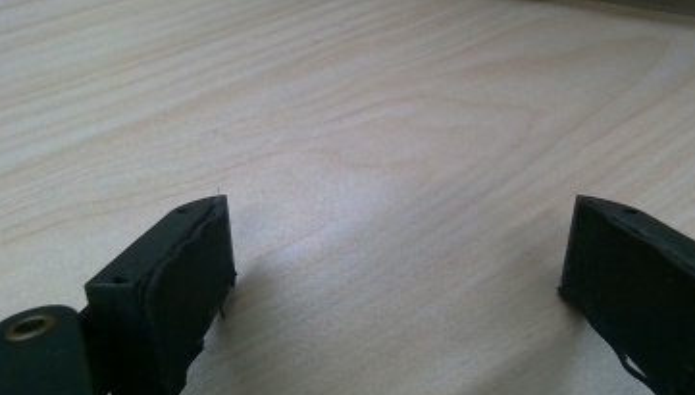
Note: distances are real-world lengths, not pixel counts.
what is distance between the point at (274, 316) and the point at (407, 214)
About 4.3 cm.
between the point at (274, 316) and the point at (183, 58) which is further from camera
The point at (183, 58).
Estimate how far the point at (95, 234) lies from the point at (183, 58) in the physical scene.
About 6.6 cm.
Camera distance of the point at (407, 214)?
About 11.2 cm.
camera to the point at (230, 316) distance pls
About 10.2 cm.
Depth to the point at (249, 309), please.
About 10.2 cm.
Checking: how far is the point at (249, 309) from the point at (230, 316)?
About 0.5 cm.
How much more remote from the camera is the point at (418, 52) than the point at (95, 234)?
About 2.5 cm.
